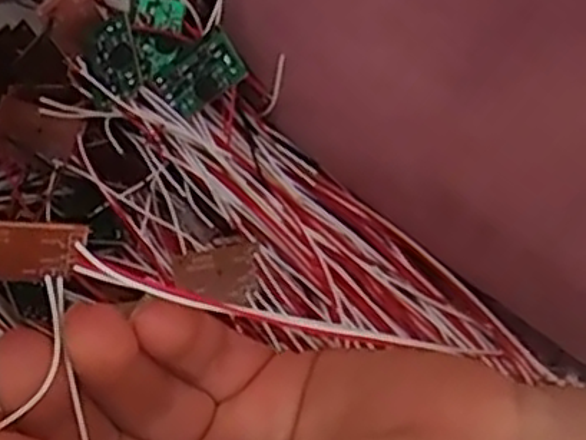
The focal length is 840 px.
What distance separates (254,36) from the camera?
0.840 feet

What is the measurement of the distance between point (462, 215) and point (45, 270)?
0.128 metres

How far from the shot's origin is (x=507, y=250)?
24.6cm

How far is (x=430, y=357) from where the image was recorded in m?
0.190

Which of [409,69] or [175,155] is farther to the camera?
[175,155]

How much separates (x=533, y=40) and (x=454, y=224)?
6.2cm

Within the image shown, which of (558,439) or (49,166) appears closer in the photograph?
(558,439)

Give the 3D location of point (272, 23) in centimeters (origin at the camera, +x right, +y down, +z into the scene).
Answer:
(-0.6, -5.8, 25.0)

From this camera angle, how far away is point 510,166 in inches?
9.14

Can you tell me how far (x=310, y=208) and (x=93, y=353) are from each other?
0.122 meters

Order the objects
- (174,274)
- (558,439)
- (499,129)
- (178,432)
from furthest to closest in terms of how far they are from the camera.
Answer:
(174,274)
(499,129)
(178,432)
(558,439)

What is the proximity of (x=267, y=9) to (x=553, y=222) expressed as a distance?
0.101 metres

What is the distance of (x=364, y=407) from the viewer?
0.622 ft

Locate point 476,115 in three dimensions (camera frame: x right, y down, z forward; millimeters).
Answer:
(48, -28, 230)

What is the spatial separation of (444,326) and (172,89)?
0.116 m

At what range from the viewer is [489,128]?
23.0 cm

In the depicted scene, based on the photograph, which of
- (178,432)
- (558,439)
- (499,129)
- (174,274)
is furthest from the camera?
(174,274)

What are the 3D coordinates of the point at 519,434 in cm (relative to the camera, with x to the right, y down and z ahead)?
(4.4, 4.3, 17.2)

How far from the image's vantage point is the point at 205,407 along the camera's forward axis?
20.4cm

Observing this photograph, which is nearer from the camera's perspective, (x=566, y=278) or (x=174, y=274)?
(x=566, y=278)

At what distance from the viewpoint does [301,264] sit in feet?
0.890

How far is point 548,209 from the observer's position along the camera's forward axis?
231 mm
